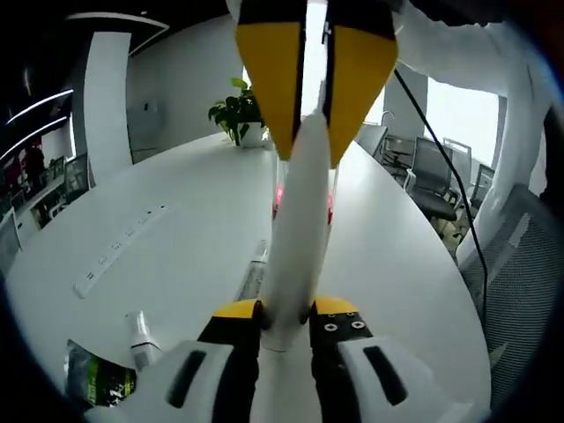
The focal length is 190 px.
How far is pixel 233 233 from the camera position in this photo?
0.941 feet

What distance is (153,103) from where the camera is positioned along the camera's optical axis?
200.0 centimetres

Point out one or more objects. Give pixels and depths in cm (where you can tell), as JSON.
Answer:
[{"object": "plant", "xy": [238, 110], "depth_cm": 73.2}, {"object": "white table", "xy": [176, 229], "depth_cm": 28.5}, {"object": "long white tube", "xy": [295, 229], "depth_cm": 5.9}, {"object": "slim tube", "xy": [252, 278], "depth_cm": 21.3}, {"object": "clear holder", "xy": [332, 196]}, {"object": "power strip", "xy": [123, 248]}]

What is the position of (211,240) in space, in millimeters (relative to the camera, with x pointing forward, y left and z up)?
(269, 115, -44)

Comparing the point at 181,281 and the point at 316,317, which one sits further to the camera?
the point at 181,281

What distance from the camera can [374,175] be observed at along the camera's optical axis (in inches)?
22.26

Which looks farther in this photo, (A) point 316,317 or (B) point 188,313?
(B) point 188,313

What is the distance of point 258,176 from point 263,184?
0.061 m

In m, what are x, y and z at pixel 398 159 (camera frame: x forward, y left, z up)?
(1.858, -1.347, 0.618)

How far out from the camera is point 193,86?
6.380 ft

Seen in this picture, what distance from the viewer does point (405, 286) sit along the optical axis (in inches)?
7.64

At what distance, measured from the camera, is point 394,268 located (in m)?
0.224

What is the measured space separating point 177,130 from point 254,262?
2881 millimetres

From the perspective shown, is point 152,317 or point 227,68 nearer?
point 152,317

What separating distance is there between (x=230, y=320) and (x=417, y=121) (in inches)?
105.67

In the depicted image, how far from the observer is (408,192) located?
1338 mm

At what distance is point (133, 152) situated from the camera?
239.4 cm

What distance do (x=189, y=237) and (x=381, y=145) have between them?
2084 mm
